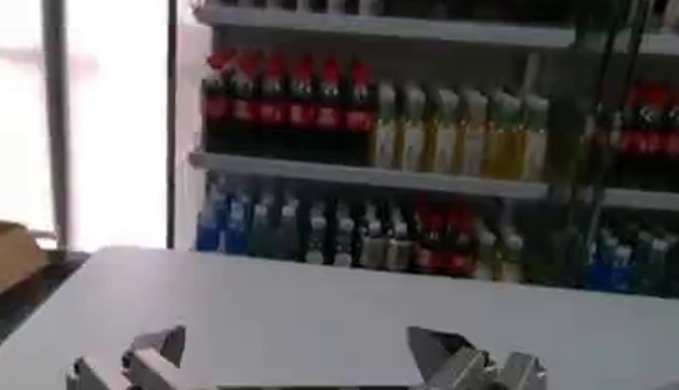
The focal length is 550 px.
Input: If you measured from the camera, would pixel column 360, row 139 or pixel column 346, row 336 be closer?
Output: Pixel column 346, row 336
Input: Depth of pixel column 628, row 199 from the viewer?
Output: 137 cm
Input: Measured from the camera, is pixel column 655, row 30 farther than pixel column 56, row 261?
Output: No
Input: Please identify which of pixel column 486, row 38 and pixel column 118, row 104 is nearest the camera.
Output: Pixel column 486, row 38
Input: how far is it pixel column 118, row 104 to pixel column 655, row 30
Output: 166 cm
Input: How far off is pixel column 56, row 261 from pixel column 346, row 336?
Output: 199 cm
